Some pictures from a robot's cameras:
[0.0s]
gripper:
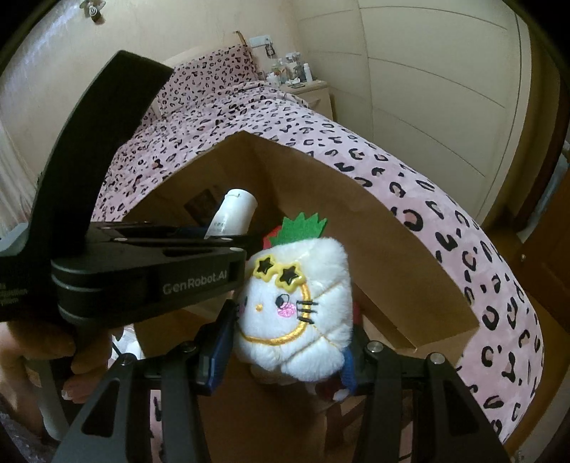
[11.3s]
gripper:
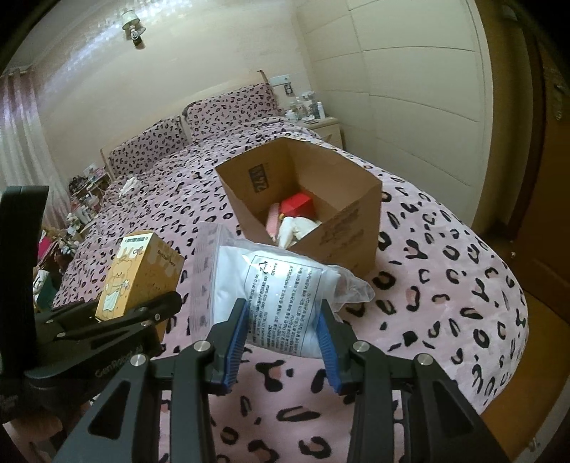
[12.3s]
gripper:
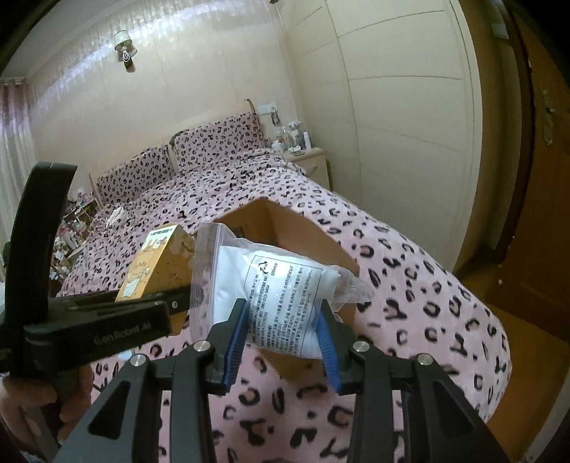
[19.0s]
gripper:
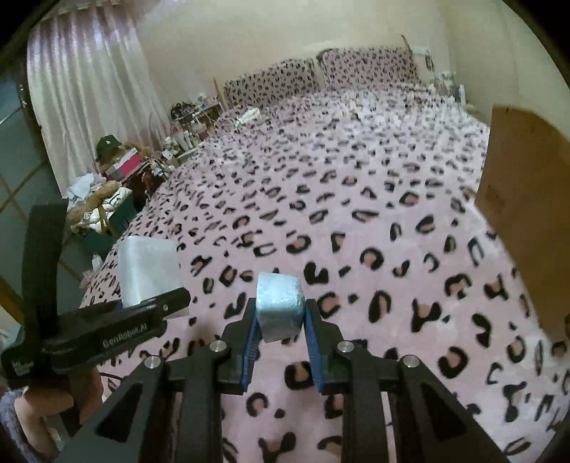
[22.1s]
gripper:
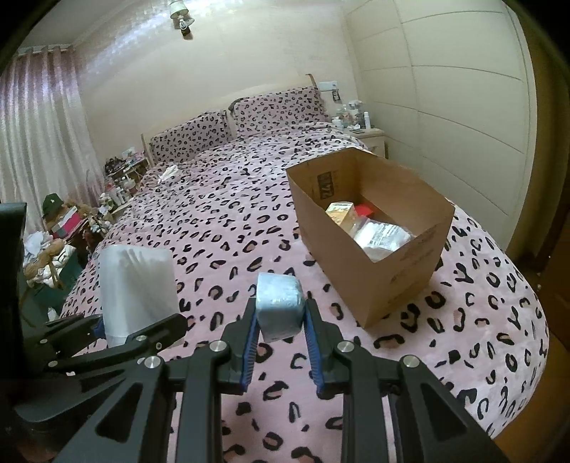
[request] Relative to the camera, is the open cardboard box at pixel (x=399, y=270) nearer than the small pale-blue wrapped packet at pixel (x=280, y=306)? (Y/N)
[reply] N.
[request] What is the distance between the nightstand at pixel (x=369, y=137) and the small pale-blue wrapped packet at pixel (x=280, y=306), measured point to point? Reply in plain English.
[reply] The distance of the nightstand at pixel (x=369, y=137) from the small pale-blue wrapped packet at pixel (x=280, y=306) is about 180.1 cm.
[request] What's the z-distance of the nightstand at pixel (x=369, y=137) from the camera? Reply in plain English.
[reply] Looking through the camera, the nightstand at pixel (x=369, y=137) is about 149.4 cm away.
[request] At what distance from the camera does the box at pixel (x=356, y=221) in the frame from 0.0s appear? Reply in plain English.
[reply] Relative to the camera, the box at pixel (x=356, y=221) in the frame from 0.0s sits at a depth of 14.4 cm.
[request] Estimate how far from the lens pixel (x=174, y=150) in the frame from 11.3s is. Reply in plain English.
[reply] Measured from the camera, pixel (x=174, y=150) in the frame from 11.3s is 153.7 cm away.
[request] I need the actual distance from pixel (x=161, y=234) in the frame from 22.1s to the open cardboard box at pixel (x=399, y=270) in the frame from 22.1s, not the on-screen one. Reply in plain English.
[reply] The open cardboard box at pixel (x=399, y=270) in the frame from 22.1s lies at a distance from pixel (x=161, y=234) in the frame from 22.1s of about 71.8 cm.
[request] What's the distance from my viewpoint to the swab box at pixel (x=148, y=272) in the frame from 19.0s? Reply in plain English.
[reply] Relative to the camera, the swab box at pixel (x=148, y=272) in the frame from 19.0s sits at a depth of 16.8 cm.
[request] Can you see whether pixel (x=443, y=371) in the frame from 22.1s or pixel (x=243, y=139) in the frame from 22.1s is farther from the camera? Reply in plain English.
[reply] Of pixel (x=443, y=371) in the frame from 22.1s and pixel (x=243, y=139) in the frame from 22.1s, the one farther from the camera is pixel (x=243, y=139) in the frame from 22.1s.
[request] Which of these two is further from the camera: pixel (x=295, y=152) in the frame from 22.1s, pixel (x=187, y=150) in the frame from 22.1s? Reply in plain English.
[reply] Of pixel (x=295, y=152) in the frame from 22.1s and pixel (x=187, y=150) in the frame from 22.1s, the more distant from the viewpoint is pixel (x=187, y=150) in the frame from 22.1s.
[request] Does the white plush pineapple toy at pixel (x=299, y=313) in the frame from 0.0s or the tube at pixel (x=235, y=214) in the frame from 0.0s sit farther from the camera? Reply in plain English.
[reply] Depth comparison of the white plush pineapple toy at pixel (x=299, y=313) in the frame from 0.0s and the tube at pixel (x=235, y=214) in the frame from 0.0s: the farther is the tube.
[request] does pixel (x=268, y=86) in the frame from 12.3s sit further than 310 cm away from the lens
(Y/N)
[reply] N.
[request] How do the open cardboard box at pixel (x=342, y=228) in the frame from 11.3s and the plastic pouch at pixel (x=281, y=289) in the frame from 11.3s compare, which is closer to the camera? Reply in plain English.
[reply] Out of the open cardboard box at pixel (x=342, y=228) in the frame from 11.3s and the plastic pouch at pixel (x=281, y=289) in the frame from 11.3s, closest to the camera is the plastic pouch.
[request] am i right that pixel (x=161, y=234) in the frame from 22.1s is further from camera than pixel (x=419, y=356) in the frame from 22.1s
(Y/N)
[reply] Y.
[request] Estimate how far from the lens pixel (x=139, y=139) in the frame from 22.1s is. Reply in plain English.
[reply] Measured from the camera, pixel (x=139, y=139) in the frame from 22.1s is 160.3 cm away.
